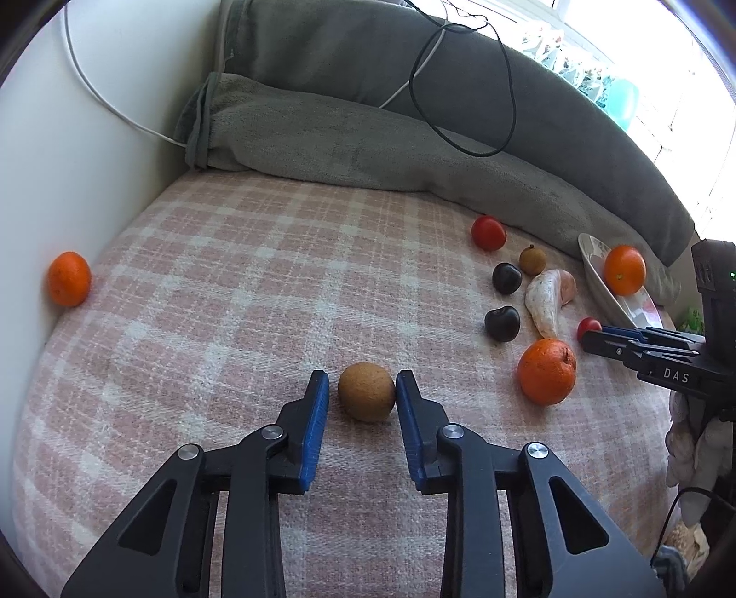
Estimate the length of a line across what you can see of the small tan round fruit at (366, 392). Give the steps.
Actual span ≈ 2.5 cm
Edges: (366, 362), (366, 421)
Span in pixels = 421 - 362 = 59 px
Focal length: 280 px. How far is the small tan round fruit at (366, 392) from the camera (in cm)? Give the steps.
Distance = focal length * actual span / span in pixels = 280 * 2.5 / 59 = 11.9 cm
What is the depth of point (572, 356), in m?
0.134
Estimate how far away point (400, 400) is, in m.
0.105
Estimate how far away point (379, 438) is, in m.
0.114
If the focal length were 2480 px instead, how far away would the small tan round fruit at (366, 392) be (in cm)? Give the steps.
Distance = focal length * actual span / span in pixels = 2480 * 2.5 / 59 = 105.1 cm
